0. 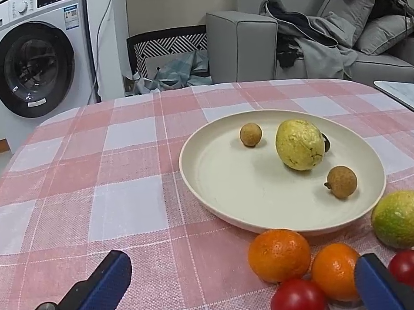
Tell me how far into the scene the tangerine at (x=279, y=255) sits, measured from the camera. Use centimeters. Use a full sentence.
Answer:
Along the camera's viewing axis, the tangerine at (x=279, y=255) is 14.7 cm out.
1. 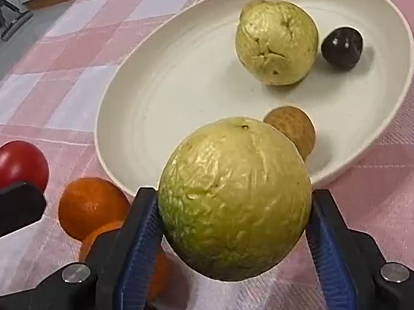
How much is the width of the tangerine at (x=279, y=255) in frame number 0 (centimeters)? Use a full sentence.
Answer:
The breadth of the tangerine at (x=279, y=255) in frame number 0 is about 3.9 cm.
